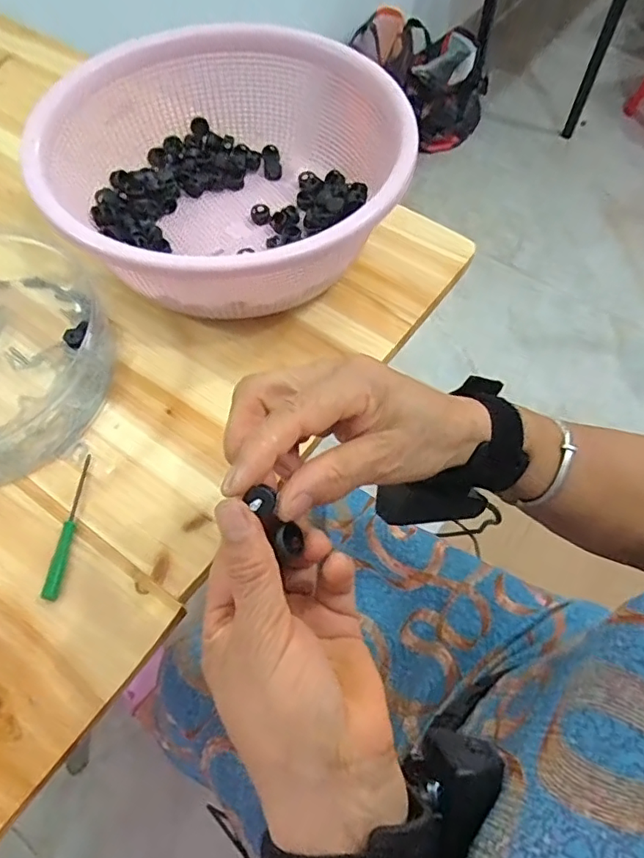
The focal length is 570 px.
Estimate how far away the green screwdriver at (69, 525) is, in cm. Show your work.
Edge pixels: (90, 455), (44, 600)
Physical span parallel to the image plane ~ 10.0 cm
Span in pixels = sqrt((90 - 44)**2 + (600 - 455)**2) = 152 px
Distance = focal length * physical span / span in pixels = 570 * 10.0 / 152 = 37.5 cm
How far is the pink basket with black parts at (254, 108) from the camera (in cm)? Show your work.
Edge pixels: (19, 162), (417, 162)
Physical span parallel to the image plane ~ 32.3 cm
Span in pixels = 417 - 19 = 398 px
Distance = focal length * physical span / span in pixels = 570 * 32.3 / 398 = 46.3 cm
